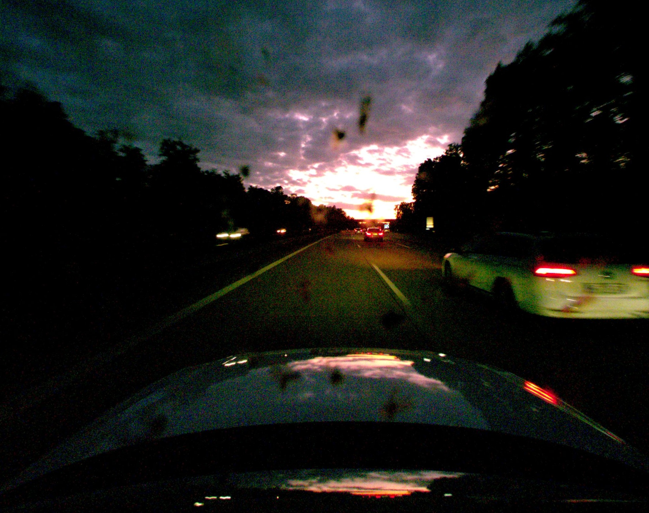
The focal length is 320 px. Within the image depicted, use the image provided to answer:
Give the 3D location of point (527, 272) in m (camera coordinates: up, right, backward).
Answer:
(-0.23, 2.92, -4.65)

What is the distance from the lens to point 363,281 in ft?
29.5

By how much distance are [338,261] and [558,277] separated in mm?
10412

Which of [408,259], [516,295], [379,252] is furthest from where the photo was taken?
[379,252]

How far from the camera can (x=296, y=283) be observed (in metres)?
8.82

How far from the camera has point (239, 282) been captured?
9.01 m

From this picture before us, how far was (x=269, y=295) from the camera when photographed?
24.2 ft

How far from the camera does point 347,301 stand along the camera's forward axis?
6642 mm

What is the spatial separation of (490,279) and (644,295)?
256 centimetres

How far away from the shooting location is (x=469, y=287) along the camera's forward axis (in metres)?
6.87

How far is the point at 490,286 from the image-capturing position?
19.1 ft

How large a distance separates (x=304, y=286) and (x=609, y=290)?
611cm

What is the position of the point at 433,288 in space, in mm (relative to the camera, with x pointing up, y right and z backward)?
(-766, 2629, -7898)

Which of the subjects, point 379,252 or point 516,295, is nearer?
point 516,295

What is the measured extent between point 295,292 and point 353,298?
1.51 m

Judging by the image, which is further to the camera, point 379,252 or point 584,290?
point 379,252

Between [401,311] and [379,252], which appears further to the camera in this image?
[379,252]

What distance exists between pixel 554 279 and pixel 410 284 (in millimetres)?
4354

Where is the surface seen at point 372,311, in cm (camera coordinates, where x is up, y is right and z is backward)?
(-95, 84, -584)

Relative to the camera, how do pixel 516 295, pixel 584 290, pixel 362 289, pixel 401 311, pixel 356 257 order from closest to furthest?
pixel 584 290
pixel 516 295
pixel 401 311
pixel 362 289
pixel 356 257

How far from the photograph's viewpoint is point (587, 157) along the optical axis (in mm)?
44557

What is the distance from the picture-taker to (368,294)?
285 inches

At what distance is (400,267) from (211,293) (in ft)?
23.2
